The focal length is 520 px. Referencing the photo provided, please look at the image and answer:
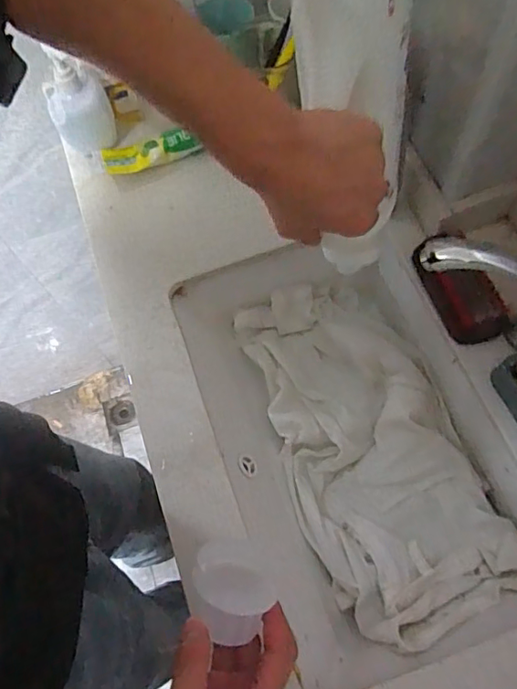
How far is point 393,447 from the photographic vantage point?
1.952 feet

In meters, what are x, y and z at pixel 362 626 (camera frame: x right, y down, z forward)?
(0.103, 0.282, 0.512)

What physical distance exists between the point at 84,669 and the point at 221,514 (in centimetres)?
17.4

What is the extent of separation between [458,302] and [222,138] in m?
0.332

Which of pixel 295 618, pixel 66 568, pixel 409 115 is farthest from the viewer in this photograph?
pixel 409 115

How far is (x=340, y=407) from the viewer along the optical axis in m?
0.613

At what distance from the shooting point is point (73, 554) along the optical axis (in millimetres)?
454

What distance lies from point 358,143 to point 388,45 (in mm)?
81

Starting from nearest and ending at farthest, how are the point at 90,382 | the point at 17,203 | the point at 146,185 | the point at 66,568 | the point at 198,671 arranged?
the point at 198,671
the point at 66,568
the point at 146,185
the point at 17,203
the point at 90,382

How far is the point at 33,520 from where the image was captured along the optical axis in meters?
0.406

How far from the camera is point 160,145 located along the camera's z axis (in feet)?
2.201

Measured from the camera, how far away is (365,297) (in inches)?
26.93

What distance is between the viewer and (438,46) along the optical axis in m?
0.500

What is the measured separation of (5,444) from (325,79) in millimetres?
354

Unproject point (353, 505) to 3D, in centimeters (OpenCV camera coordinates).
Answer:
(10.4, 17.6, 56.2)

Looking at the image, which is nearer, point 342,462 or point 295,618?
point 295,618

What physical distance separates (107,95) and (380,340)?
0.472m

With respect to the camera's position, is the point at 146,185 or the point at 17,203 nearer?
the point at 146,185

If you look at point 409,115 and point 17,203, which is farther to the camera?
point 17,203

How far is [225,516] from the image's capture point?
1.627 ft

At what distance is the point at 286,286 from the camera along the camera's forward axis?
2.207ft

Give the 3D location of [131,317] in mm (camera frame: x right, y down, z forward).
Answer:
(-145, -30, 599)
